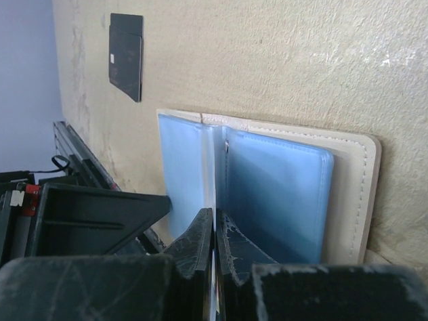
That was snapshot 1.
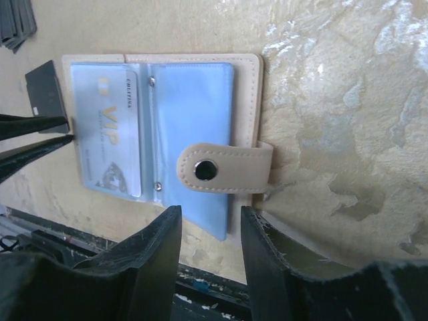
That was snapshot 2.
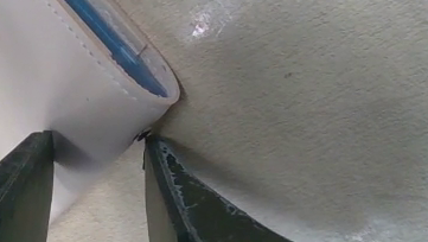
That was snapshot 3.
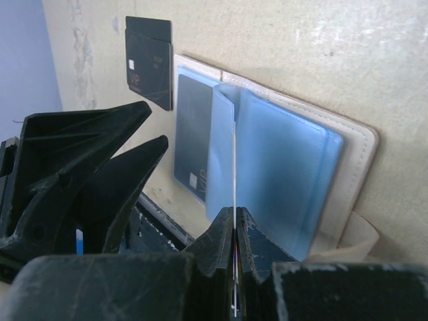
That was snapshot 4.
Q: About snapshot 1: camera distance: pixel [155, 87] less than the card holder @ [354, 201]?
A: no
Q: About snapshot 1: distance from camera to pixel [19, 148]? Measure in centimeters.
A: about 66.9cm
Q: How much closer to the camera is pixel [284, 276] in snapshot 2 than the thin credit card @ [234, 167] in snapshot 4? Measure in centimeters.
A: 11.3cm
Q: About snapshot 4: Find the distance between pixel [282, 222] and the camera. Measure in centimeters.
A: about 15.8cm
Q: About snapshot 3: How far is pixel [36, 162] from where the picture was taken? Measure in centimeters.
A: about 11.5cm
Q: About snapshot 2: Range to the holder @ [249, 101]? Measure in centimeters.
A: about 14.1cm
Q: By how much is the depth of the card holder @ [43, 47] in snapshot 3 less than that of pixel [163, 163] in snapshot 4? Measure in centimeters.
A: 15.3cm
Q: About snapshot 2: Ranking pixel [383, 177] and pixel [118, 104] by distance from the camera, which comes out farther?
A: pixel [118, 104]
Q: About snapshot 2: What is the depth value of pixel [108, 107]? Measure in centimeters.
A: about 19.6cm
